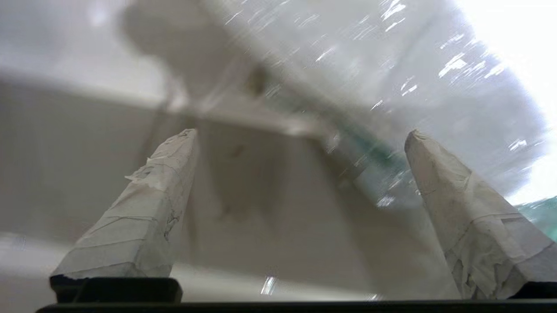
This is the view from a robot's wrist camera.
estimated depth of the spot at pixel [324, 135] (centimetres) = 24.6
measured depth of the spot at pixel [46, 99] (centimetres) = 22.7
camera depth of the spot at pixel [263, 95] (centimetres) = 22.8
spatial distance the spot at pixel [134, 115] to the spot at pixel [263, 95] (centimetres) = 10.8
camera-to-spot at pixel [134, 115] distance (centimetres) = 23.3
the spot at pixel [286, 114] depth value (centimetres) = 23.6
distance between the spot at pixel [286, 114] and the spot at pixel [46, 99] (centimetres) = 19.4
